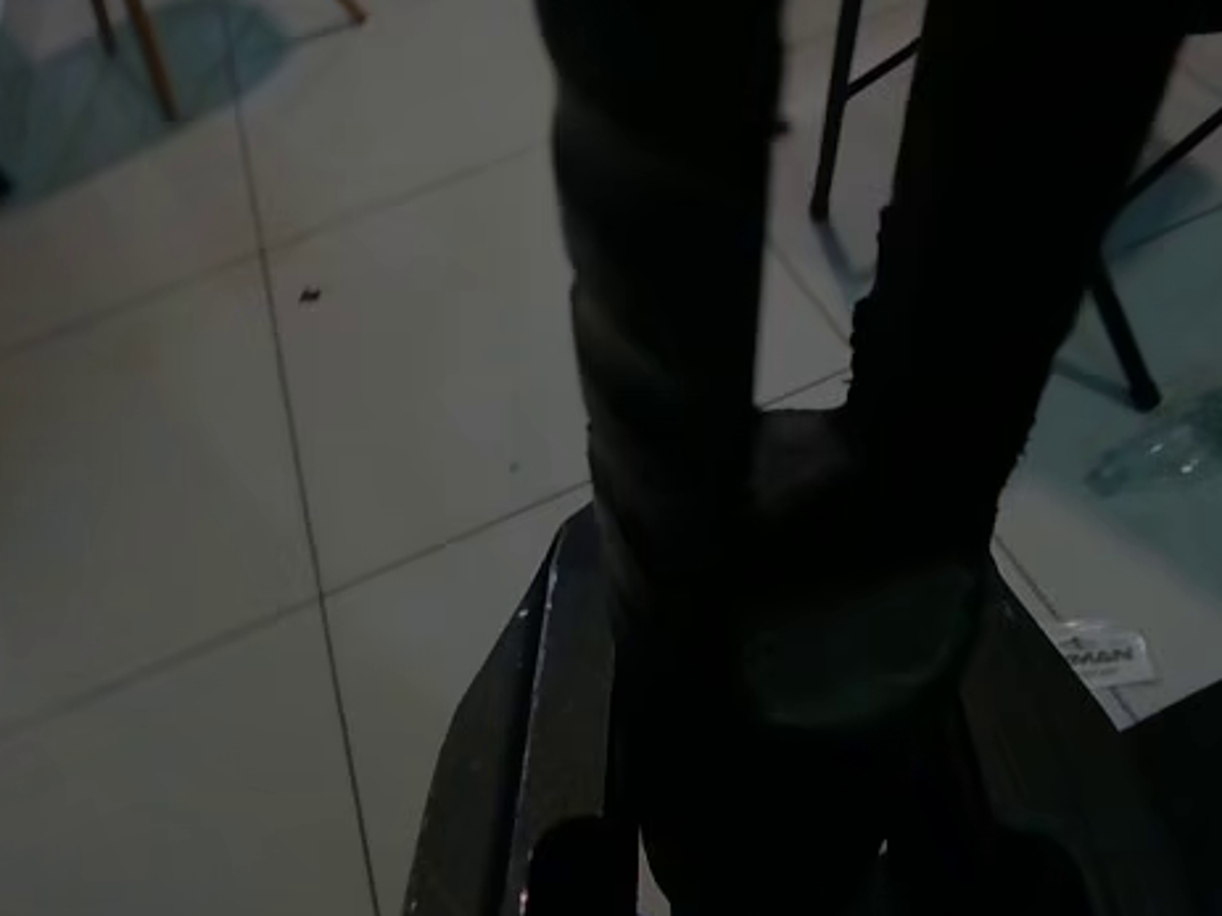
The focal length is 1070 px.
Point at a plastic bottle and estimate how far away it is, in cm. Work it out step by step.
Pixel: (1207, 434)
Edges: (1193, 394), (1221, 471)
Size in pixels = sqrt((1221 - 1193)^2 + (471 - 394)^2) = 82 px
True size: about 7.2 cm
Depth = focal length * true size / size in pixels = 1070 * 7.2 / 82 = 94.0 cm
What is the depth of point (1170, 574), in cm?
81.1
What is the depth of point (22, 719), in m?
0.886
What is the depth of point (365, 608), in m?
0.905
